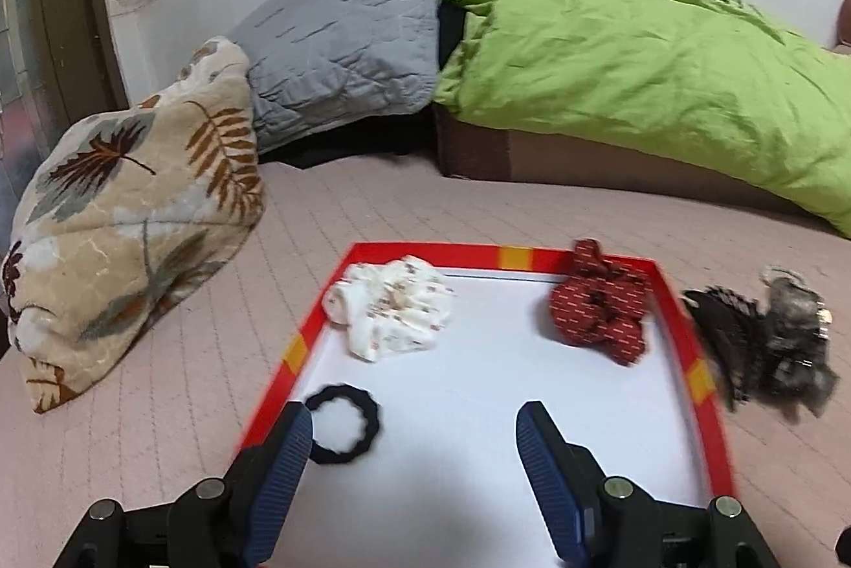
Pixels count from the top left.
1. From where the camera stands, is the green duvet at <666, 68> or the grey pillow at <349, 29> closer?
The green duvet
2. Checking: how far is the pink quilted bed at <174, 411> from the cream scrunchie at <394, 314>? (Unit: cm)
Approx. 18.1 centimetres
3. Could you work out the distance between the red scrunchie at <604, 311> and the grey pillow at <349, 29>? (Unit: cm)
Approx. 45.9 centimetres
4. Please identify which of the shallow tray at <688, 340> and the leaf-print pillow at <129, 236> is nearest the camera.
The shallow tray
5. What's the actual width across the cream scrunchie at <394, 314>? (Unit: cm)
Approx. 8.9 centimetres
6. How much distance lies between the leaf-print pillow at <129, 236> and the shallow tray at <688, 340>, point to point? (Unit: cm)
Approx. 45.5 centimetres
